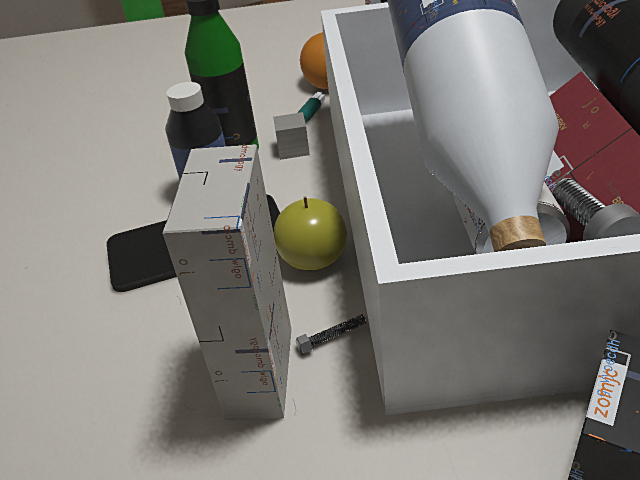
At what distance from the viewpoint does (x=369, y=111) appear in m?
0.71

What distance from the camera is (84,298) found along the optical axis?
0.53 m

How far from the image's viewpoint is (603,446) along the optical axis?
1.060 ft

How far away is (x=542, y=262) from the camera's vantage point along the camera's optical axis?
0.34 m

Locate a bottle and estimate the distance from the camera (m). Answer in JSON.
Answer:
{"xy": [220, 71], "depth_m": 0.605}

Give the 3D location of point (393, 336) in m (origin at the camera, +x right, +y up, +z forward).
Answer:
(0.042, -0.056, 0.369)

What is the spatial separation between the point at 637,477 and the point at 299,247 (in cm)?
27.2

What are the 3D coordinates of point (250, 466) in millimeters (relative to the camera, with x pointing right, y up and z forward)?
(-43, -141, 400)

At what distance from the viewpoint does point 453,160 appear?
0.40 meters

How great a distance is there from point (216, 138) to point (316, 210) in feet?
0.45

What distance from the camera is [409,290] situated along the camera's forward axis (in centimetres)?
34.6

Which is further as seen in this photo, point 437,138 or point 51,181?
point 51,181

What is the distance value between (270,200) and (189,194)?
255 millimetres

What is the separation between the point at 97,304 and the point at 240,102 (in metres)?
0.24

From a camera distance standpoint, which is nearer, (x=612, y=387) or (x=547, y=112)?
(x=612, y=387)

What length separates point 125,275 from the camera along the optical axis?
53.8 centimetres

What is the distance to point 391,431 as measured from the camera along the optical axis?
409 millimetres

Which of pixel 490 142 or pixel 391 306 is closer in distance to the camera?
pixel 391 306
